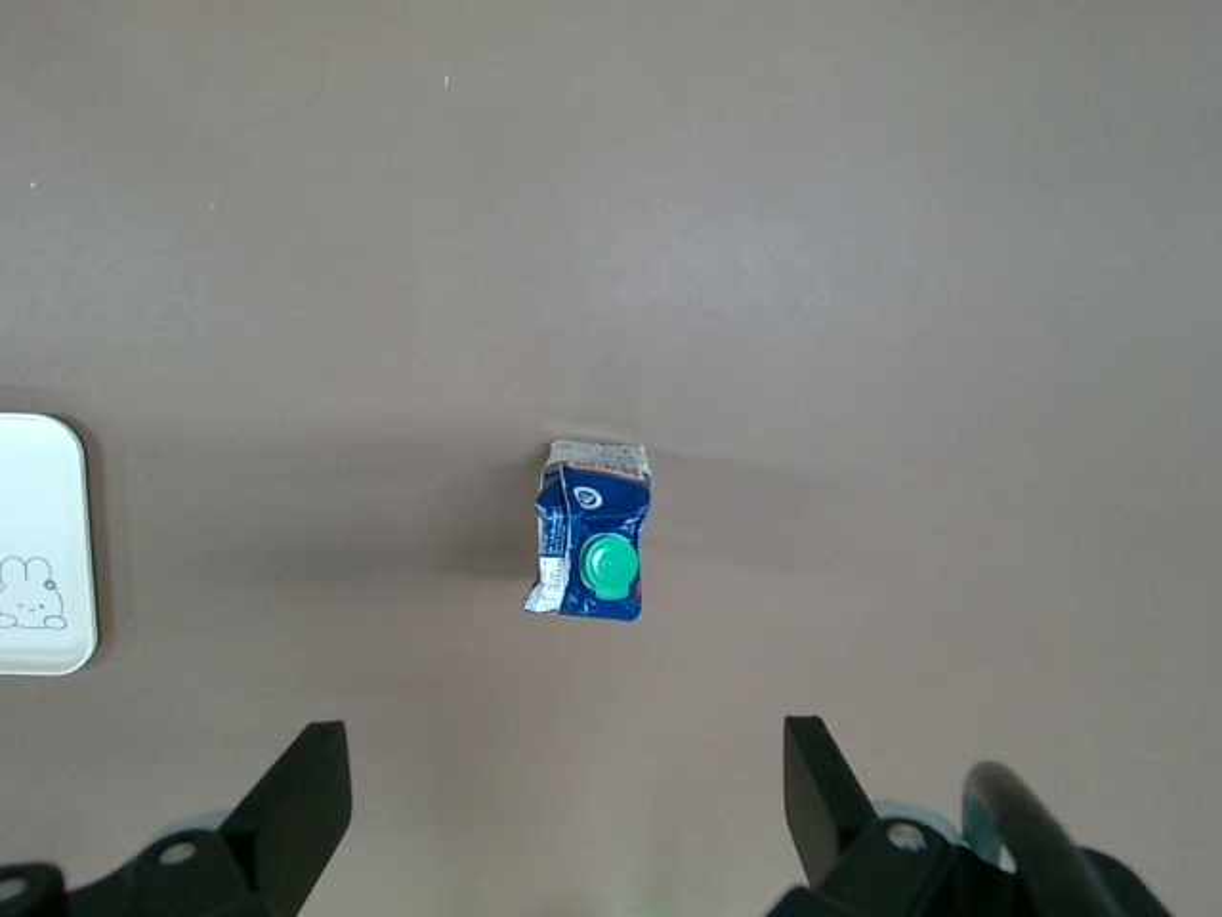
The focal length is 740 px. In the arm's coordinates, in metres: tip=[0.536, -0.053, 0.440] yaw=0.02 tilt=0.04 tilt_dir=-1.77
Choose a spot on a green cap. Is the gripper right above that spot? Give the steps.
Green cap: at (608, 554)
Going straight down, the gripper lands at: (596, 491)
Error right in the picture ≈ 0.007 m
Error up in the picture ≈ -0.031 m
Picture right, in the arm's axes = (cos(yaw), sin(yaw)) = (cos(0.02), sin(0.02)) = (1.000, 0.020)
Picture up, in the arm's axes = (-sin(yaw), cos(yaw)) = (-0.020, 1.000)
Move = error right · picture right + error up · picture up = 0.007 · (1.000, 0.020) + (-0.031) · (-0.020, 1.000) = (0.008, -0.031) m
Goal = tip + move = (0.536, -0.053) + (0.008, -0.031) = (0.544, -0.084) m
Distance to move = √(0.008² + (-0.031)²) = 0.032 m
Lined up (within 0.02 m)? 0.032 ≥ 0.02, so no
